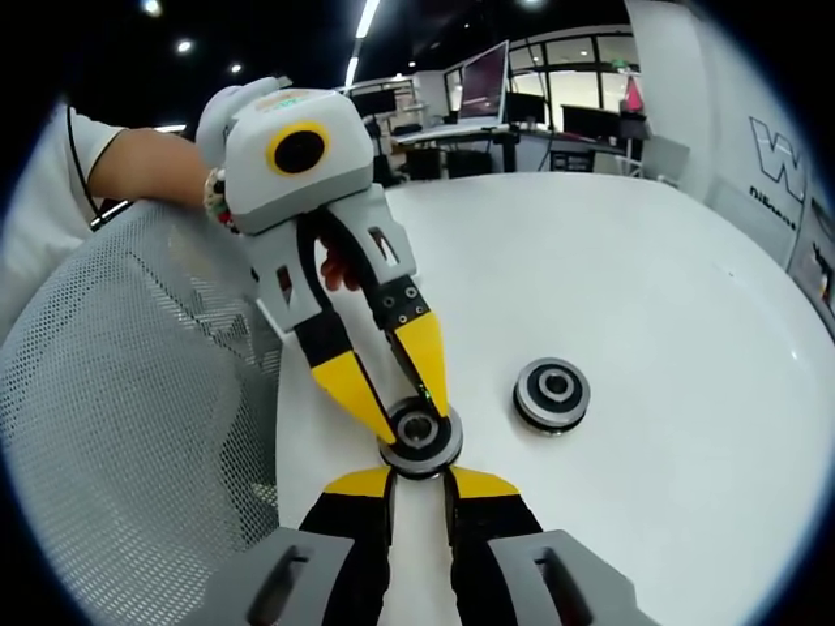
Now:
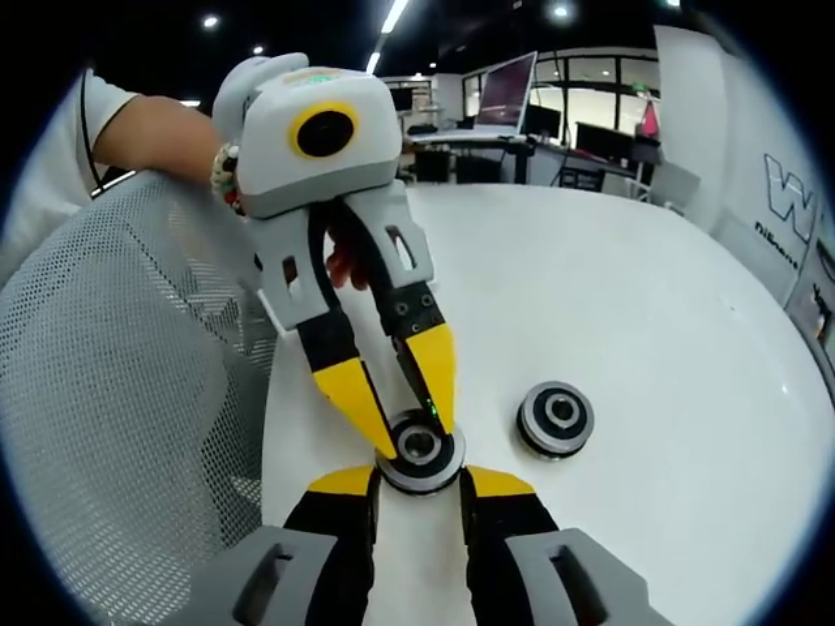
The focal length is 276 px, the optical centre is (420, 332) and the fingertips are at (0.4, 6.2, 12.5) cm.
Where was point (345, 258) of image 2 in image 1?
[337, 263]
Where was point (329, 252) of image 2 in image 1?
[322, 258]
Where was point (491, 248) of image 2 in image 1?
[480, 238]
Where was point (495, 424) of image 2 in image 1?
[492, 402]
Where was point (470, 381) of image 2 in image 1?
[465, 364]
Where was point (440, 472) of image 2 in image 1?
[439, 453]
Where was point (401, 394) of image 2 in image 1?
[399, 383]
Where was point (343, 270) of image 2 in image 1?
[337, 274]
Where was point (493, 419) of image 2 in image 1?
[490, 397]
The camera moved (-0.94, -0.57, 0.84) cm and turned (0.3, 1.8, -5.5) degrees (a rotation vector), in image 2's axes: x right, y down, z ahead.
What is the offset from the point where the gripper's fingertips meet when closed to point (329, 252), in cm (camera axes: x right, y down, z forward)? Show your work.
Match in image 1: (322, 258)
Lens distortion: small
With the camera's turn undone = (322, 258) rotated by (-0.3, -1.8, 5.5) degrees = (320, 249)
Disparity in x = 320 − 329 = -9 px, too small to triangulate
Depth ≈ 30.0 cm
Right of the camera ≈ -10.6 cm
Down from the camera ≈ -9.3 cm
Offset = (right, down, depth) − fingertips = (-10.6, -9.3, 30.0) − (0.4, 6.2, 12.5) = (-11.0, -15.5, 17.5) cm
Between the fingers? no
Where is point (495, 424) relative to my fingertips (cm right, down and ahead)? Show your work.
Match in image 1: (492, 402)
Lens distortion: too large to triangulate
Depth ≈ 14.3 cm
Right of the camera ≈ 4.1 cm
Down from the camera ≈ 5.1 cm
Offset = (right, down, depth) − fingertips = (4.1, 5.1, 14.3) − (0.4, 6.2, 12.5) = (3.7, -1.1, 1.8) cm
Between the fingers? no
